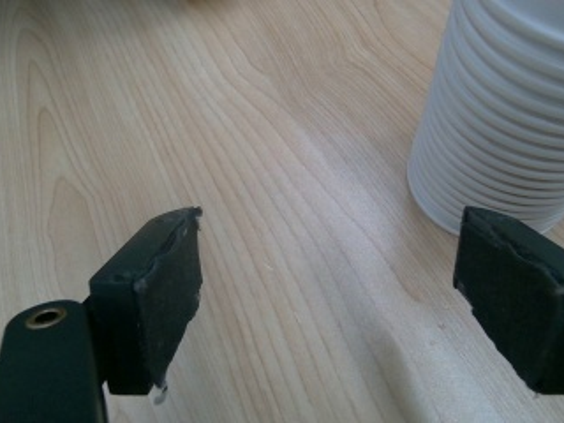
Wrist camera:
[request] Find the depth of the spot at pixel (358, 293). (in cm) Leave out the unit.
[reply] 16.4
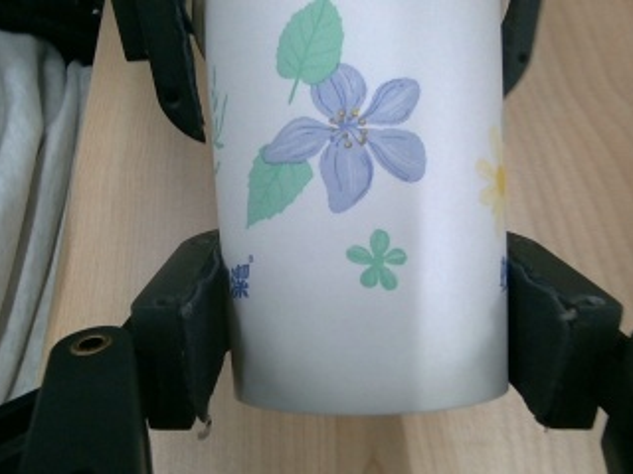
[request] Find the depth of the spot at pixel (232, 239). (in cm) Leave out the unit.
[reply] 8.0
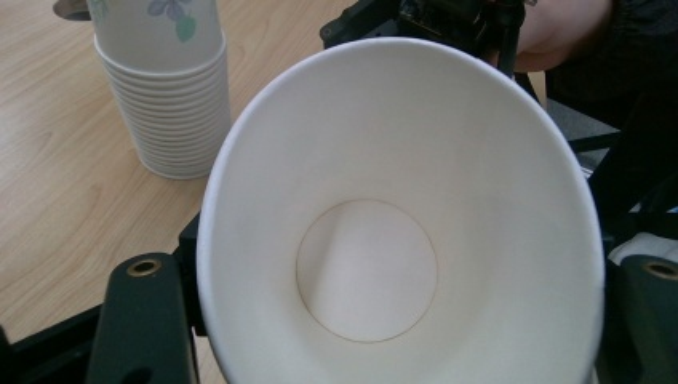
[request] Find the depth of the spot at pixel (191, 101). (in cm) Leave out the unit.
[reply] 21.1
